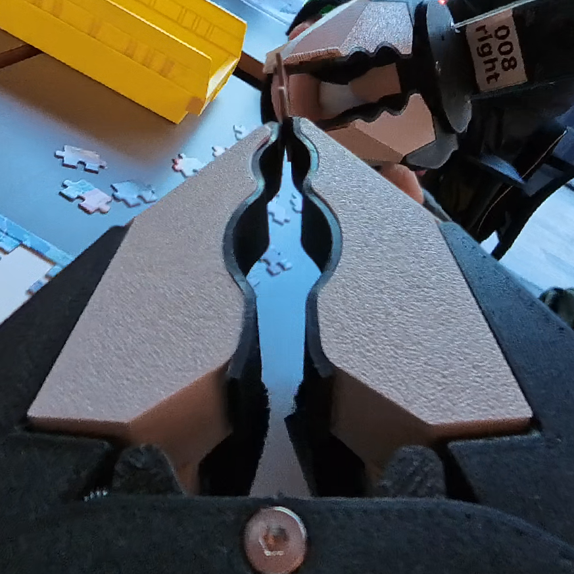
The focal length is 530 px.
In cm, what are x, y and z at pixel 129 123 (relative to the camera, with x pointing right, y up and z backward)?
(-18.1, 19.3, -58.2)

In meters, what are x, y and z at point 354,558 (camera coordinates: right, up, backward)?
(0.006, -0.024, -0.056)

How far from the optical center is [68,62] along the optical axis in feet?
1.936

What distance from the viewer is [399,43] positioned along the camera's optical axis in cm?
21.8

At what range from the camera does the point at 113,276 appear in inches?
3.44

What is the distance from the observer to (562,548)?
56mm

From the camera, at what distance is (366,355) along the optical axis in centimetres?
7.6

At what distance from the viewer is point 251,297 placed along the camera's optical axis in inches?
3.32

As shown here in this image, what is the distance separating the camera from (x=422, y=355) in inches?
2.99

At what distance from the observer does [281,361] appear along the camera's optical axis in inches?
18.19

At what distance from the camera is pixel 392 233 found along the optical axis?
3.69 inches

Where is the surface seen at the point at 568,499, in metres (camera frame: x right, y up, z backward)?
(0.030, -0.021, -0.063)
